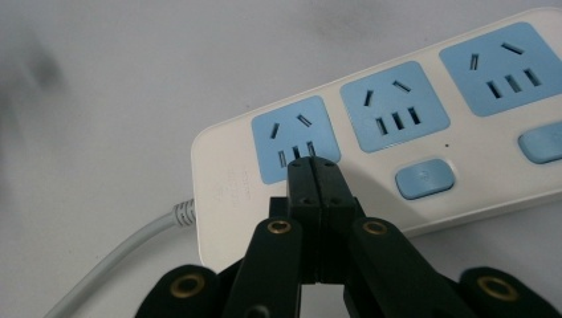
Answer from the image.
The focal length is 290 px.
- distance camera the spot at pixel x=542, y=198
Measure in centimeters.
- That's 9.2 centimeters.
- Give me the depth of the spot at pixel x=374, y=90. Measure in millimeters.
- Depth: 120 millimeters.
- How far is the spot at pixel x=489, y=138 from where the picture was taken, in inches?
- I'd estimate 3.9 inches.
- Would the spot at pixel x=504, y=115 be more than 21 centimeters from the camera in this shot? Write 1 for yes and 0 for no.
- 0
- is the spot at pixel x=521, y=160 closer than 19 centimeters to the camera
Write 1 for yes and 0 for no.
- 1
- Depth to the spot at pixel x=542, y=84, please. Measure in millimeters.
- The spot at pixel x=542, y=84 sits about 102 millimeters away.
